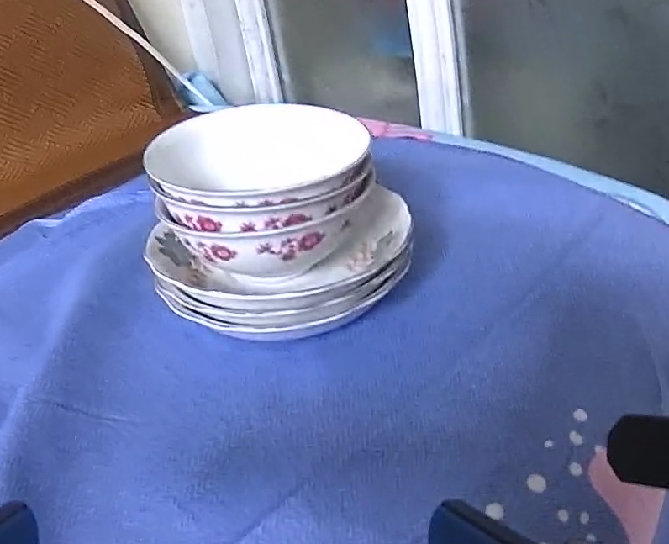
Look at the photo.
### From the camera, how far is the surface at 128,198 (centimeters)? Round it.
~39 centimeters

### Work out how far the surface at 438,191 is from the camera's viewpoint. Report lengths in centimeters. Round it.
~36 centimeters

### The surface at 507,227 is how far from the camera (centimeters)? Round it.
~32 centimeters

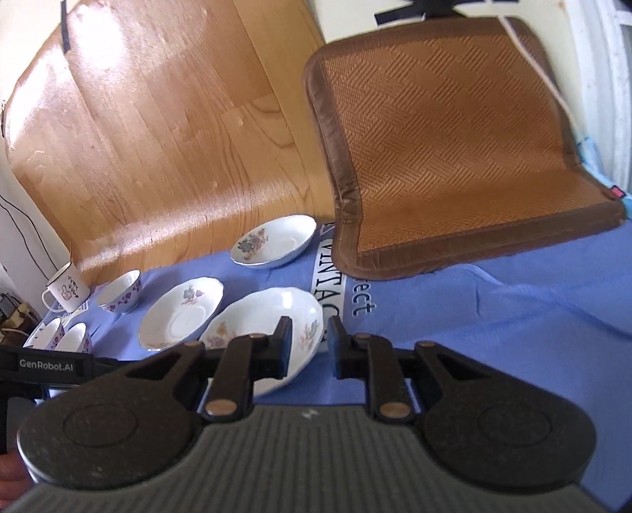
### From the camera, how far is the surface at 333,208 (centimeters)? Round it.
~41 centimeters

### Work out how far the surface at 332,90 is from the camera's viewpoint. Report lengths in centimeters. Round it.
~33 centimeters

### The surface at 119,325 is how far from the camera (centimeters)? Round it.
~36 centimeters

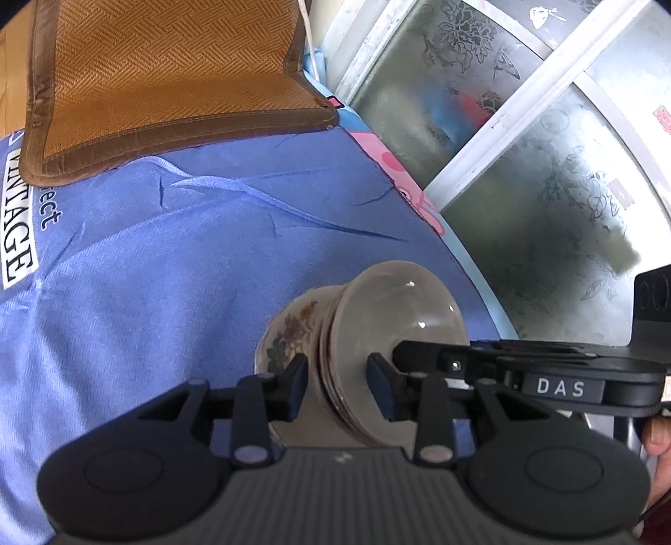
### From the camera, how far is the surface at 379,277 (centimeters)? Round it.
~15 centimeters

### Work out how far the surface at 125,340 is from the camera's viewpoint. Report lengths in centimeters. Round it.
~15 centimeters

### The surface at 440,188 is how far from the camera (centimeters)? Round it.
~42 centimeters

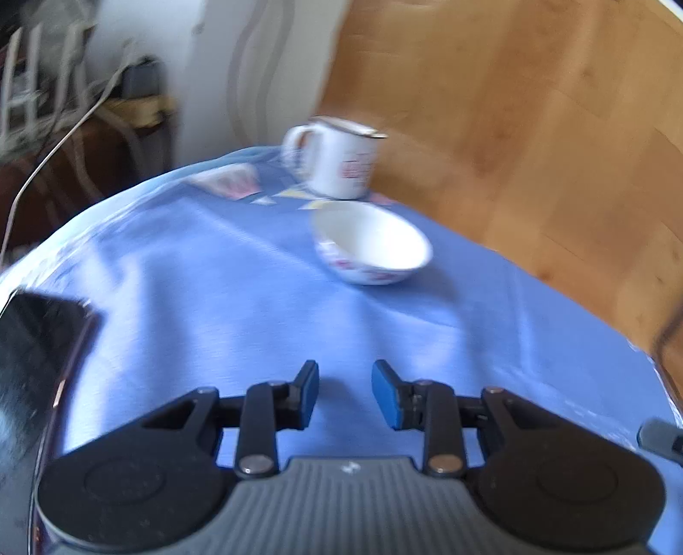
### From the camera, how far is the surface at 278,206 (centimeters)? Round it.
~30 centimeters

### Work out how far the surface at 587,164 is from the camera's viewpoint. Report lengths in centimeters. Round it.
~34 centimeters

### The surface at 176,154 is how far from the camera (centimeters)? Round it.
~43 centimeters

